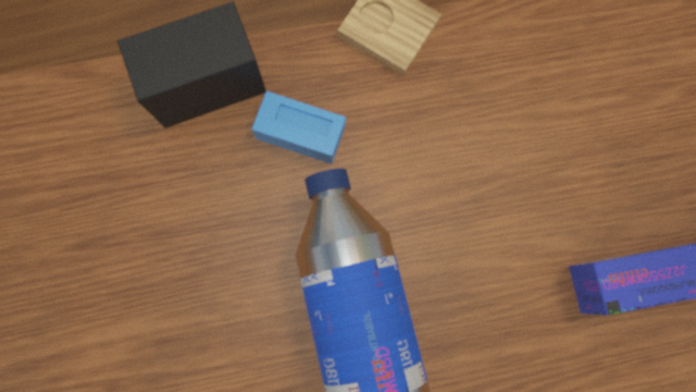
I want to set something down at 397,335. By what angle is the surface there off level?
35°.
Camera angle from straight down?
11°.
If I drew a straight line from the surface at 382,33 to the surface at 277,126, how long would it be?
11 centimeters.
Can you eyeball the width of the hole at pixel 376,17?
3 centimeters.
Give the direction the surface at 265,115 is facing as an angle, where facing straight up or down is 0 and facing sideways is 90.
0°.
